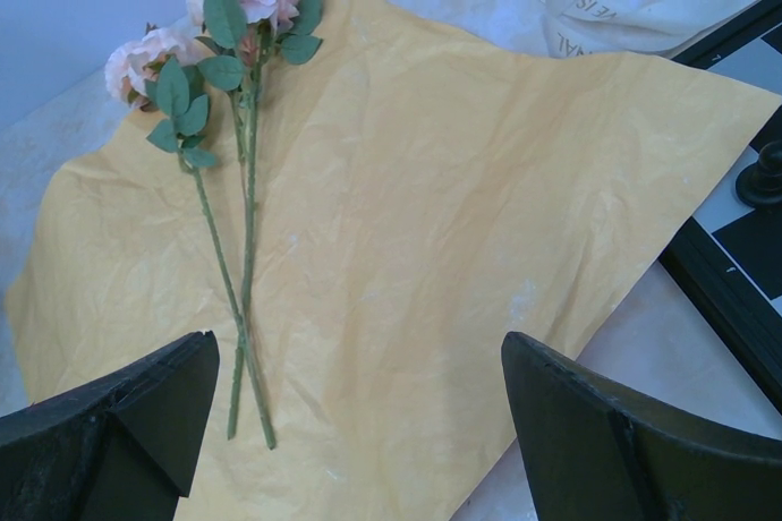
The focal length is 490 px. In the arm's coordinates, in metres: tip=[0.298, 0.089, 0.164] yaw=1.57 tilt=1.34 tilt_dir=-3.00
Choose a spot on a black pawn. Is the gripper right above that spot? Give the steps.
Black pawn: at (766, 187)
Where the gripper would land: (483, 404)
Offset right in the image ~ 0.134 m
Offset up in the image ~ 0.071 m
Image right, in the arm's axes = (cos(yaw), sin(yaw)) = (cos(1.57), sin(1.57)) = (0.001, 1.000)
Image up, in the arm's axes = (-sin(yaw), cos(yaw)) = (-1.000, 0.001)
Move = offset right * image right + offset up * image up = 0.134 * (0.001, 1.000) + 0.071 * (-1.000, 0.001) = (-0.071, 0.134) m
Target = tip + move = (0.298, 0.089) + (-0.071, 0.134) = (0.227, 0.223) m
Length of the move = sqrt((-0.071)**2 + 0.134**2) = 0.152 m
Lined up (within 0.02 m)? 0.152 >= 0.02, so no
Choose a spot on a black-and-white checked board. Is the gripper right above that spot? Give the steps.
Black-and-white checked board: at (757, 261)
Where the gripper would land: (483, 404)
Offset right in the image ~ 0.125 m
Offset up in the image ~ 0.044 m
Image right, in the arm's axes = (cos(yaw), sin(yaw)) = (cos(1.57), sin(1.57)) = (0.001, 1.000)
Image up, in the arm's axes = (-sin(yaw), cos(yaw)) = (-1.000, 0.001)
Move = offset right * image right + offset up * image up = 0.125 * (0.001, 1.000) + 0.044 * (-1.000, 0.001) = (-0.044, 0.125) m
Target = tip + move = (0.298, 0.089) + (-0.044, 0.125) = (0.254, 0.214) m
Length of the move = sqrt((-0.044)**2 + 0.125**2) = 0.133 m
Lined up (within 0.02 m)? 0.133 >= 0.02, so no
